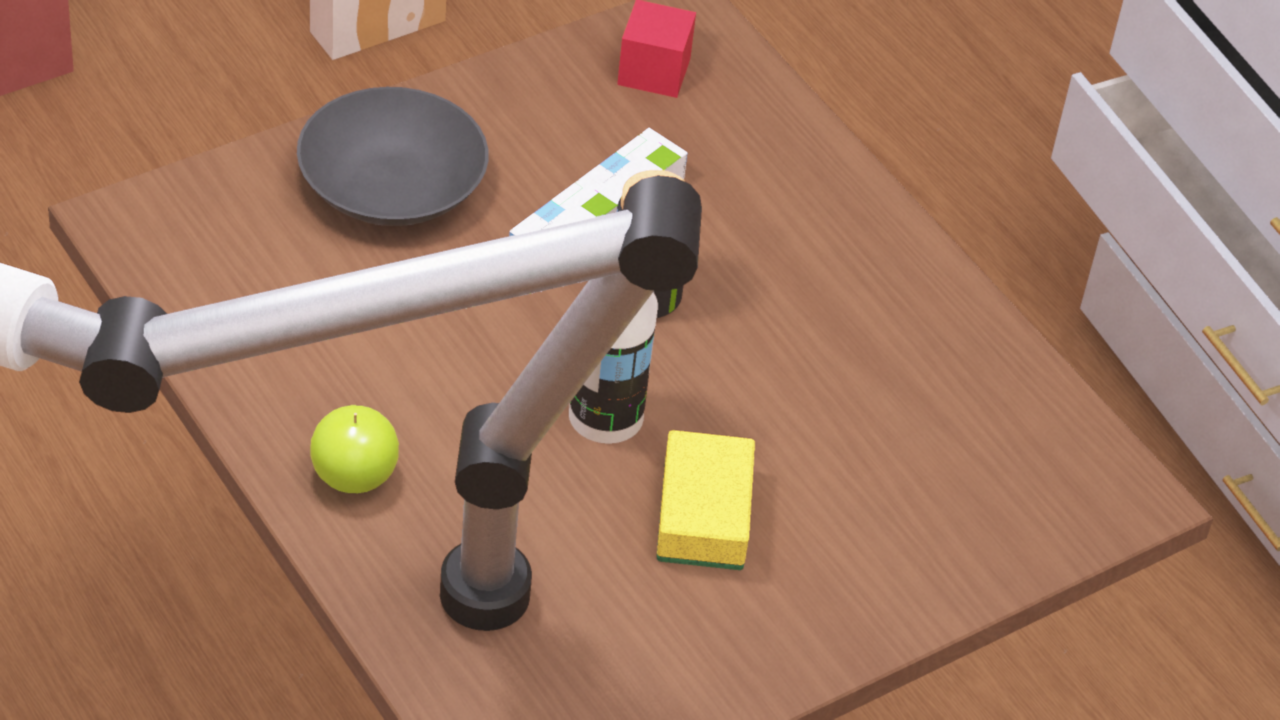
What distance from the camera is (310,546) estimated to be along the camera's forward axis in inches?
93.36

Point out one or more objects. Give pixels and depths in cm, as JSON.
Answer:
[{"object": "bowl", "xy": [392, 155], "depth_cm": 267.2}, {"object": "sponge", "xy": [706, 500], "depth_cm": 238.5}]

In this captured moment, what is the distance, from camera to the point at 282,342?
2.026m

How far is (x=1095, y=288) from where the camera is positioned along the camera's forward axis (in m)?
3.793

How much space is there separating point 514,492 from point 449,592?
0.141 m

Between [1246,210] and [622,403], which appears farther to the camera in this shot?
[1246,210]

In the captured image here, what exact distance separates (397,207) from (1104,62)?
180.8cm

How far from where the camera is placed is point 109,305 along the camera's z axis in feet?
6.679

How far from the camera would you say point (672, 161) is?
2.647 metres

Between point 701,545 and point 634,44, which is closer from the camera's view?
point 701,545

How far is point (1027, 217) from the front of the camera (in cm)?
397.0

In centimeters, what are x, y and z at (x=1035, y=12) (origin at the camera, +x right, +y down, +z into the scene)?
(56.0, -49.2, 425.4)

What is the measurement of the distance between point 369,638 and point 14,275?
0.442 meters

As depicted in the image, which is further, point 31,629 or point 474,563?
point 31,629

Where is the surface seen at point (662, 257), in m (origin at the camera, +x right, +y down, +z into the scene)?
(0.015, -0.069, 2.021)

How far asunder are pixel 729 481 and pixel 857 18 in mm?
1916

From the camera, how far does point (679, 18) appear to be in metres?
2.749

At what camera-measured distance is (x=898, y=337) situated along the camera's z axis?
2.578 meters
